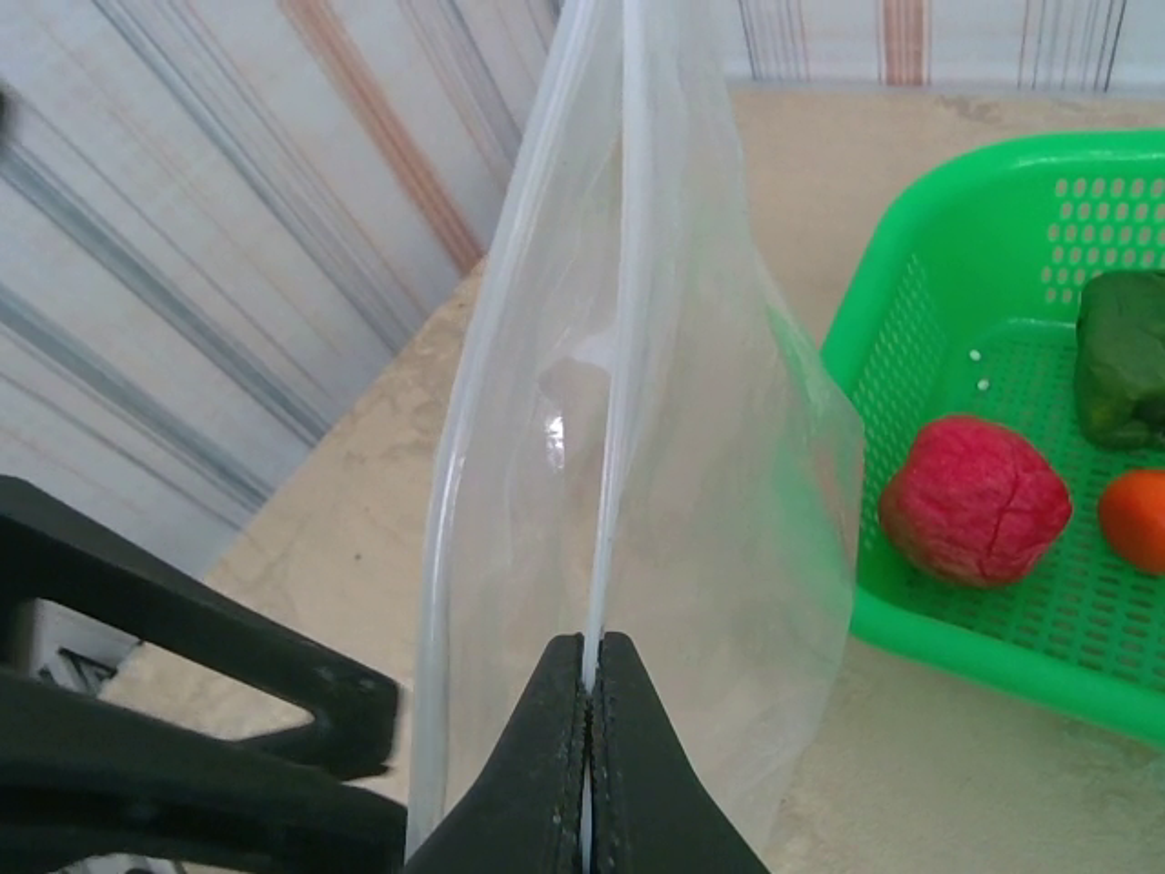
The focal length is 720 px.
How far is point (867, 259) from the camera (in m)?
0.337
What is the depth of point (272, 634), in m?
0.107
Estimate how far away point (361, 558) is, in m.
0.481
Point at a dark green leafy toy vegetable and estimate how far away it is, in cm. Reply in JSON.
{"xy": [1122, 304], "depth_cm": 31.9}
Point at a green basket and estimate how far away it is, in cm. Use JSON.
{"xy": [976, 264], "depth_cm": 36.9}
